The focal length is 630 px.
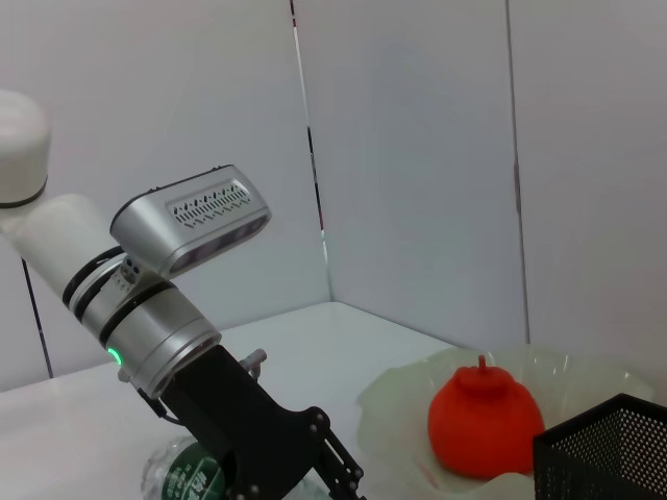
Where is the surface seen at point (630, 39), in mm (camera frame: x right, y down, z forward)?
(208, -153, 459)

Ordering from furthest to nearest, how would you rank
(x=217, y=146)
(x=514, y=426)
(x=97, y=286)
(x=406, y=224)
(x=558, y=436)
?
(x=217, y=146), (x=406, y=224), (x=514, y=426), (x=97, y=286), (x=558, y=436)

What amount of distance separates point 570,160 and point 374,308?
15.92 inches

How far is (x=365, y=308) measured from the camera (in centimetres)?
89.9

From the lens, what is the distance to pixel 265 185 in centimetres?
90.6

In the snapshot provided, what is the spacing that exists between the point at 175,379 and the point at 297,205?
0.603 m

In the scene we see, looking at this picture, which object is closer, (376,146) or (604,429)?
(604,429)

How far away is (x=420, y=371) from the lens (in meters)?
0.549

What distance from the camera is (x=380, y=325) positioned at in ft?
2.733

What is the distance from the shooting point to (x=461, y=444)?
0.456 metres

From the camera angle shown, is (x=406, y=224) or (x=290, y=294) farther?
(x=290, y=294)

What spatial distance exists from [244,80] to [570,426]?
2.242 ft

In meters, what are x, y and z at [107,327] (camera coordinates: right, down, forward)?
(-0.133, 0.044, 0.364)

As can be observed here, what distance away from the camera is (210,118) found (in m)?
0.855

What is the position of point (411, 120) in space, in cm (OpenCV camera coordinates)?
(7.9, -14.7, 70.9)

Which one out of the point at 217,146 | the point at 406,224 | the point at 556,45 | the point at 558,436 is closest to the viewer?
the point at 558,436

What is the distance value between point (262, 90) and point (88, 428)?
493 millimetres

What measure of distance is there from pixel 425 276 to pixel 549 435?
44.5 centimetres

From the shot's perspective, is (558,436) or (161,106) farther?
(161,106)

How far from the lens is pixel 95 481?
21.07 inches

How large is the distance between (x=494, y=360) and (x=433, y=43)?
12.78 inches

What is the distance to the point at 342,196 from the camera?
0.885m

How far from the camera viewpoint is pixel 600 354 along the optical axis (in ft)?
1.792
